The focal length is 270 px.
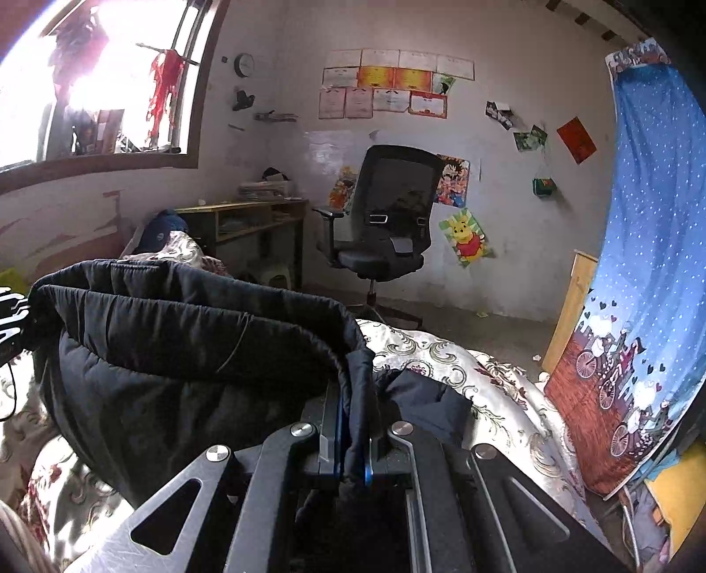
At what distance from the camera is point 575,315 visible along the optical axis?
974mm

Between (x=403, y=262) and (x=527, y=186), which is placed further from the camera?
(x=527, y=186)

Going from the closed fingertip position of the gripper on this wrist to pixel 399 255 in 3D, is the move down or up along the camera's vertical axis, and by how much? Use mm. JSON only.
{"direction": "up", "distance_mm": 252}

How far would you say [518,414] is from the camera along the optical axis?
1.098ft

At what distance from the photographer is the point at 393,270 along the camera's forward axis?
118.0 cm

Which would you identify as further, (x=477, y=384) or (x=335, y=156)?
(x=335, y=156)

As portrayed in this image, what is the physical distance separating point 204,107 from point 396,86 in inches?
50.27

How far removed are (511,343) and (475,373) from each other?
4.597ft

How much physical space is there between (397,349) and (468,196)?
1.58 metres

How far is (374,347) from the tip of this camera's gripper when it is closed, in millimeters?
423

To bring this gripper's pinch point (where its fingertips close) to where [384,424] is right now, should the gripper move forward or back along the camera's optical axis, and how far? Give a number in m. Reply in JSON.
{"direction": "back", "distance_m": 0.045}

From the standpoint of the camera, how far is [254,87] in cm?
135.3

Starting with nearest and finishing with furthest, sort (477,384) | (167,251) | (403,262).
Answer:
(477,384) → (167,251) → (403,262)

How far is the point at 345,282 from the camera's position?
6.895 ft

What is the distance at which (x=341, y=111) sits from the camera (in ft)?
5.17

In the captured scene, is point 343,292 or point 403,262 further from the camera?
point 343,292

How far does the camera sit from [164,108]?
821mm

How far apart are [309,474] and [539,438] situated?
39.1 centimetres

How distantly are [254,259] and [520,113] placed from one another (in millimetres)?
2225

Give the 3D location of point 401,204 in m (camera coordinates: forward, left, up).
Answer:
(1.109, -0.227, 0.442)

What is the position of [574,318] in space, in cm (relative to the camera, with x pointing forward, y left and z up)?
(98.0, -109.6, -5.9)

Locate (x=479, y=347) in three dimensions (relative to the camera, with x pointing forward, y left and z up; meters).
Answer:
(1.515, -0.801, -0.253)

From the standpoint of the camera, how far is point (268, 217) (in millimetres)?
1411

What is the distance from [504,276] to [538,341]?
0.55m

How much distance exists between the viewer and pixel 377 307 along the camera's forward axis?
147.6 cm

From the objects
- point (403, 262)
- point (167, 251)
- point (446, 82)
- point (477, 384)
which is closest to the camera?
point (477, 384)

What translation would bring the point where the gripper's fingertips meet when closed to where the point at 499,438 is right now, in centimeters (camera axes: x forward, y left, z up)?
(18.1, -21.4, -15.4)
